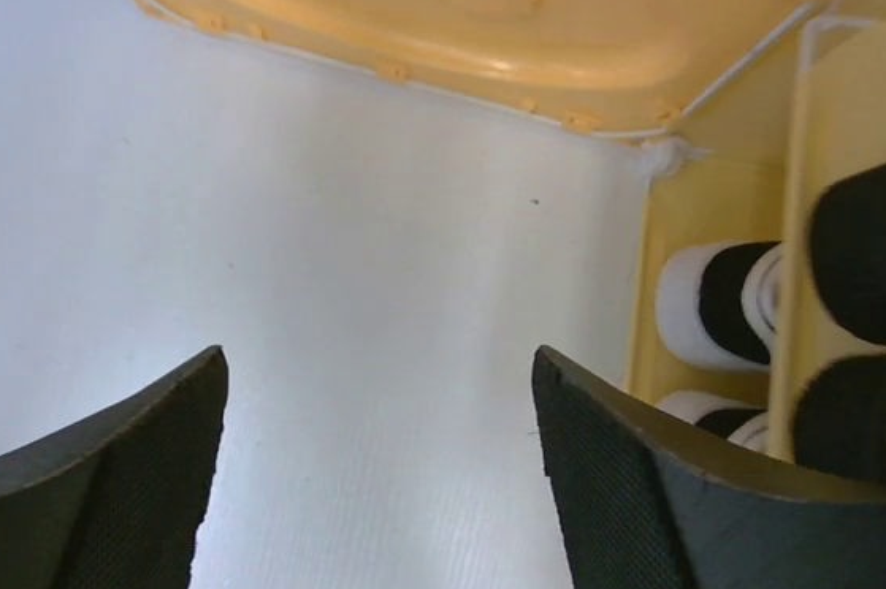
With respect to the fingers, the thin divider at (793, 211) is located on the right.
To be level with the thin divider at (793, 211), the gripper must still advance 8.8 centimetres.
